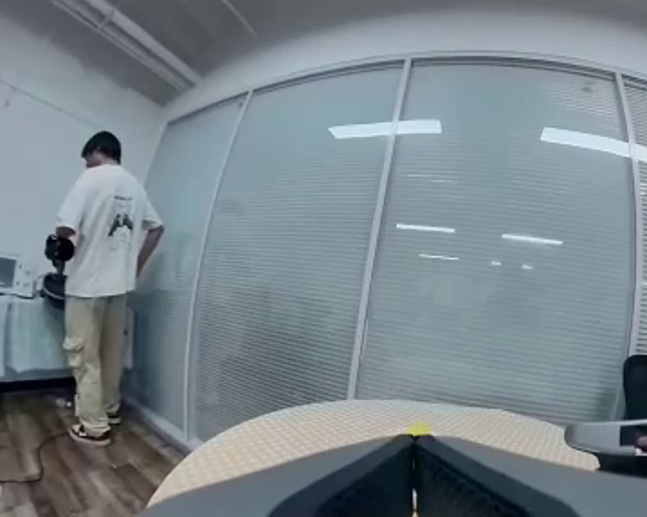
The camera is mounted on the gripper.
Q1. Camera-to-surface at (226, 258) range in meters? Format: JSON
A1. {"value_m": 1.54}

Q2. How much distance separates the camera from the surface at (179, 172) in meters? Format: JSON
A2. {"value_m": 2.01}

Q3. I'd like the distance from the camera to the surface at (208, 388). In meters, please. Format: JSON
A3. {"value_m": 1.44}

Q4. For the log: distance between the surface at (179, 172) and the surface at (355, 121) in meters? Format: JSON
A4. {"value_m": 1.37}

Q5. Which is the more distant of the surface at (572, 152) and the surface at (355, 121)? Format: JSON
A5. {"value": "surface at (355, 121)"}

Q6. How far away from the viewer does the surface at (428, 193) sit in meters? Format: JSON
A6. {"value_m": 1.08}

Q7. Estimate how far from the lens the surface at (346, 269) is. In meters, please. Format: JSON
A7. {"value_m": 1.17}

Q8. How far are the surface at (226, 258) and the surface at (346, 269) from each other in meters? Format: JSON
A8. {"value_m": 0.73}

